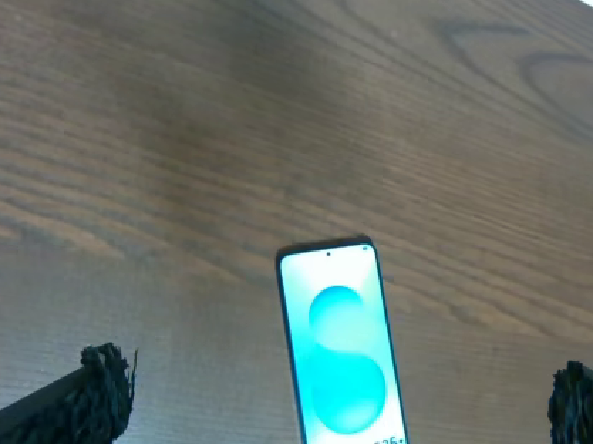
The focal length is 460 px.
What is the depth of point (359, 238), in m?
0.349
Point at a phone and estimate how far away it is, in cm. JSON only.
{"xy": [329, 271], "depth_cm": 32.7}
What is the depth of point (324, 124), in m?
0.353
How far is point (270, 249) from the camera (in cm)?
32.3
